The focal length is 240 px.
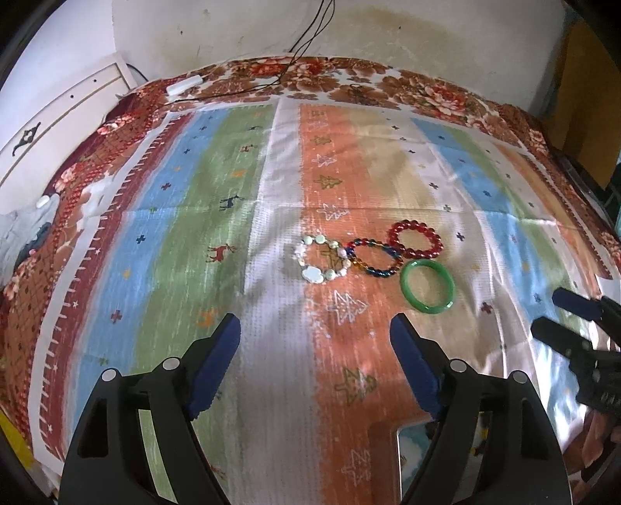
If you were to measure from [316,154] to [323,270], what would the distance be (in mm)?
245

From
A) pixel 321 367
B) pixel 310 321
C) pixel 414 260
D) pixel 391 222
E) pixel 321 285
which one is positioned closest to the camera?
pixel 321 367

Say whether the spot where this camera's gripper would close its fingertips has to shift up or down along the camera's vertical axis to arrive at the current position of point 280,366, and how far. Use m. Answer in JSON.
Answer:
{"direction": "down", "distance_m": 0.064}

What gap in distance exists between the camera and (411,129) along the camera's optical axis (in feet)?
1.688

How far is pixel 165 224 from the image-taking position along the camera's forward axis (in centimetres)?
28.8

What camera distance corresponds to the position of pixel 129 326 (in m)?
0.201

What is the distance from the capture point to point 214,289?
240mm

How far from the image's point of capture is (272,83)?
629mm

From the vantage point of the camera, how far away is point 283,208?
31.7 cm

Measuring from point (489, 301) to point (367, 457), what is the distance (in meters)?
0.241

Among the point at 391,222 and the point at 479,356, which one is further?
the point at 391,222

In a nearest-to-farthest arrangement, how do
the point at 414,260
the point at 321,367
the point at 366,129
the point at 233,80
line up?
the point at 321,367 < the point at 414,260 < the point at 366,129 < the point at 233,80

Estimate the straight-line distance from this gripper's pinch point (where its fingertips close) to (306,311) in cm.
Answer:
10.6

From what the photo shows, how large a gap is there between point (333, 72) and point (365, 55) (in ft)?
0.595

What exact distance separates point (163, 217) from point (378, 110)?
23.83 inches

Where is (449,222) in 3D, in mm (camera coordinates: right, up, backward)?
(208, 52, -324)

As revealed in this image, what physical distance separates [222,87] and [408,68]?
0.739m

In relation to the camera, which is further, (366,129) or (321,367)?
(366,129)

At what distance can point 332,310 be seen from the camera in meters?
0.238

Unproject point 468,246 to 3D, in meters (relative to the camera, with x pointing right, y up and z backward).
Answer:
(0.226, 0.015, -0.300)

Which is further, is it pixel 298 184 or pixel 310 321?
pixel 298 184

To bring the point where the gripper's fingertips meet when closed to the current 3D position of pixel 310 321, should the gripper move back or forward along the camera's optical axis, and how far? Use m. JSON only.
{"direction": "forward", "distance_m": 0.098}

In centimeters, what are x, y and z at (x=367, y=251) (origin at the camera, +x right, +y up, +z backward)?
(6.4, 0.6, -28.7)

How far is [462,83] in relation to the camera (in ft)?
2.327

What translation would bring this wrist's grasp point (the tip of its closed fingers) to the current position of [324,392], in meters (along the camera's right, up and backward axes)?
(0.009, -0.086, -0.058)

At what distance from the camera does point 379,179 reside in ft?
1.217

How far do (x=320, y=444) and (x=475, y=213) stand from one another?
40.4 centimetres
